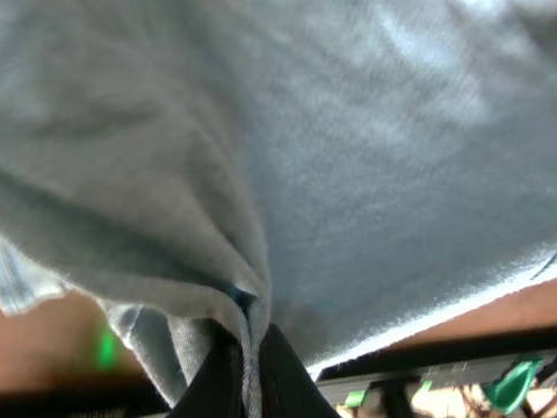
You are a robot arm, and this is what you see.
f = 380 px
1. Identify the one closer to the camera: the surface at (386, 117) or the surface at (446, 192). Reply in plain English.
It looks like the surface at (386, 117) is nearer.
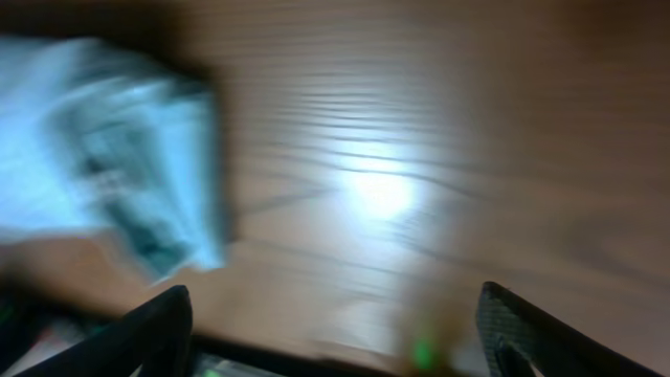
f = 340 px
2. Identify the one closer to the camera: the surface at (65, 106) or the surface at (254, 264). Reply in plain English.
It looks like the surface at (65, 106) is nearer.
